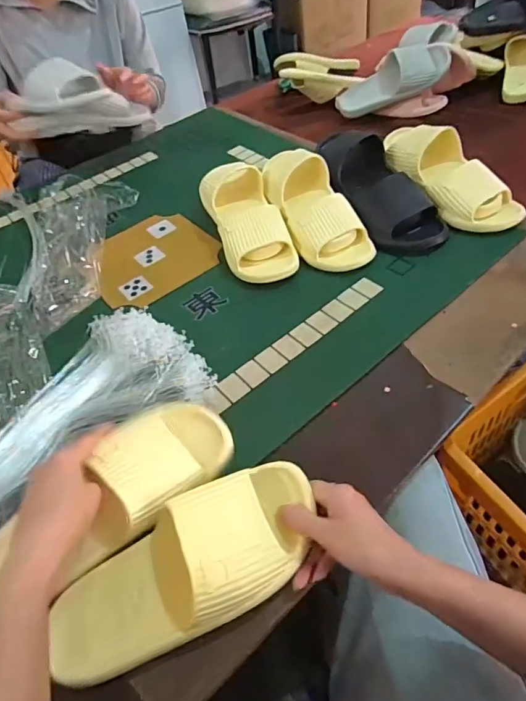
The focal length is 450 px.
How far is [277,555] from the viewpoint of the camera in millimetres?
388

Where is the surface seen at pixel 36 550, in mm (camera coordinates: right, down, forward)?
(-162, 143, 337)

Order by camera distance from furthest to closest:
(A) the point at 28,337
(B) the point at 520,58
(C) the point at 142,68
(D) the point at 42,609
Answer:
(C) the point at 142,68
(B) the point at 520,58
(A) the point at 28,337
(D) the point at 42,609

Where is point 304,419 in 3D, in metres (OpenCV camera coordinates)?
(0.050, 0.083, 0.541)

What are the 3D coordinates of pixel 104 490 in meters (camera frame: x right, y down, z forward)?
(-0.140, 0.124, 0.410)

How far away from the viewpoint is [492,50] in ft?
3.574

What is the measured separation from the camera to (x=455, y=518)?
48.4cm

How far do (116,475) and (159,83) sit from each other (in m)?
1.200

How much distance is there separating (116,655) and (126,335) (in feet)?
1.159

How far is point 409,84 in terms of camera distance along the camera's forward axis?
972 millimetres

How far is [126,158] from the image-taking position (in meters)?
1.065

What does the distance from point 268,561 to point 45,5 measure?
4.427ft

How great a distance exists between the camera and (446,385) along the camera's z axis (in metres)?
0.530

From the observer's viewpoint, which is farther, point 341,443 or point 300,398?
point 300,398

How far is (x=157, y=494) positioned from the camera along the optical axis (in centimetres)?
41.4

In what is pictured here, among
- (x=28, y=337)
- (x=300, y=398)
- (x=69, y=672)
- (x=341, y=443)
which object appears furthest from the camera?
(x=28, y=337)

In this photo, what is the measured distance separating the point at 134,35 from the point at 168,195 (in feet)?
1.678

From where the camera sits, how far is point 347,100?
1.052 metres

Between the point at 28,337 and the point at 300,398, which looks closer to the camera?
the point at 300,398

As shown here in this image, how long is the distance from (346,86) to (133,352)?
888 millimetres

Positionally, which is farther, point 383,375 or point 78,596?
point 383,375

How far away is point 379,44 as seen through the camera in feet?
4.779

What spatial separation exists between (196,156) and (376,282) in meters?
0.651
